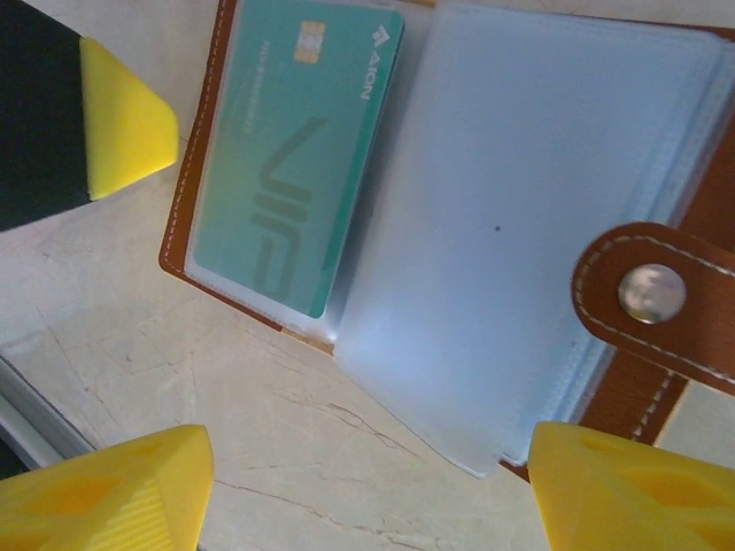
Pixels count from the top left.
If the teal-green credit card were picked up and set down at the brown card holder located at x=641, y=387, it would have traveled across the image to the right.
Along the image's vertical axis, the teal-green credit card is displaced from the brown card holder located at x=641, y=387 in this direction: up.
